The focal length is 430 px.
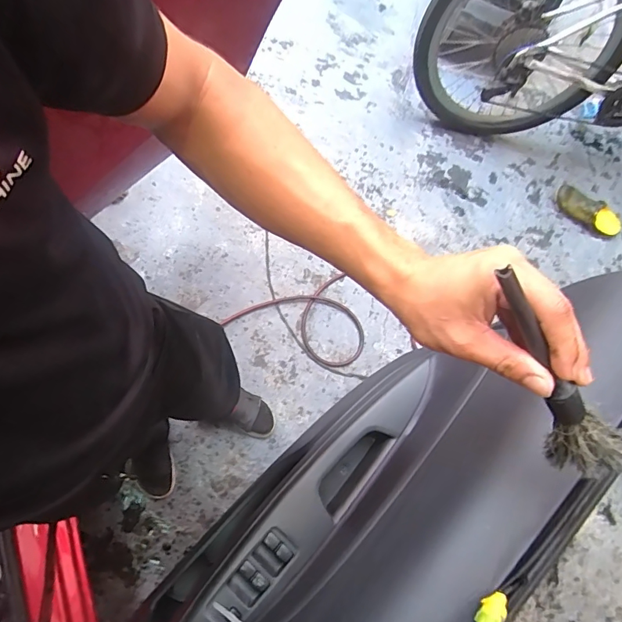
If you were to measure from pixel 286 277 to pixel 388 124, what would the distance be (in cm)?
67.5

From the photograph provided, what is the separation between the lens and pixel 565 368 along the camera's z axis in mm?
270

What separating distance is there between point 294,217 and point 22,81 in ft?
0.635

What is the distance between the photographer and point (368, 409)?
62.1 centimetres

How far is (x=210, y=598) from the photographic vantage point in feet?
1.641

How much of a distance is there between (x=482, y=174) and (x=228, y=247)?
90.9 centimetres

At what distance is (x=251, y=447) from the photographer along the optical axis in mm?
1204

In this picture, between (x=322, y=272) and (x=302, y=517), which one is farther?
(x=322, y=272)

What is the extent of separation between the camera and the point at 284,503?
562 mm

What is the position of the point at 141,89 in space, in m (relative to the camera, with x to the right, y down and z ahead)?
(-0.103, -0.134, 0.261)

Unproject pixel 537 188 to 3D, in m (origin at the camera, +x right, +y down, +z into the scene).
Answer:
(0.770, -0.415, 1.574)

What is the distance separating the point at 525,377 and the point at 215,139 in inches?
10.52

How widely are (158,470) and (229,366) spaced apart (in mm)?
480

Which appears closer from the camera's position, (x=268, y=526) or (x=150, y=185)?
(x=268, y=526)

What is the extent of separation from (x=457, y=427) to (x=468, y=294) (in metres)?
0.243

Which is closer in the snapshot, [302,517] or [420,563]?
[420,563]

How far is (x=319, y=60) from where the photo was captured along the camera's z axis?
154.6 cm

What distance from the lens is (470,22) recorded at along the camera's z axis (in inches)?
55.93

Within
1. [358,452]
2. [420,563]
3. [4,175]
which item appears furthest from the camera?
[358,452]

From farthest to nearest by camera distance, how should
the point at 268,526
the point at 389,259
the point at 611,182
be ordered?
the point at 611,182 > the point at 268,526 > the point at 389,259

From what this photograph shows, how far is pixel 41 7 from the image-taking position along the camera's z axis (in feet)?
0.587

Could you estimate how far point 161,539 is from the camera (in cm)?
108.6

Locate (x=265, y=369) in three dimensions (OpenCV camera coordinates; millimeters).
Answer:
(-142, 177, 1283)
